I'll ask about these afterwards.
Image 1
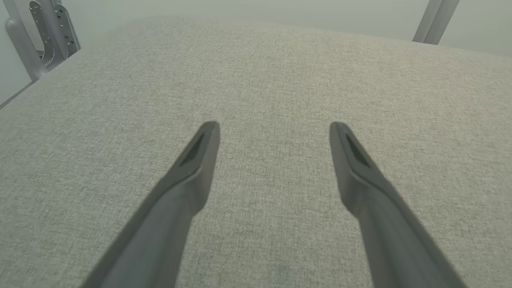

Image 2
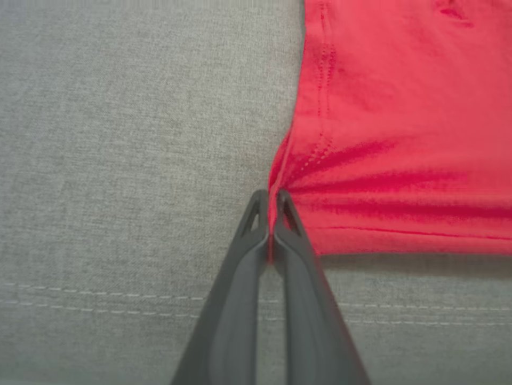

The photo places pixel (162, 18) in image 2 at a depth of 17.5cm.
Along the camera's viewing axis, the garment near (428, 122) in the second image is 15.2cm out.
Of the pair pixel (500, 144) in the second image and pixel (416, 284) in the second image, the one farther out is pixel (500, 144) in the second image.
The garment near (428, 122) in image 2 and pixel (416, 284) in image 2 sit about 9.7cm from each other.
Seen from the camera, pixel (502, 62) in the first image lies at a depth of 36.0cm.
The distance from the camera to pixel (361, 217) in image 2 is 13.0cm.
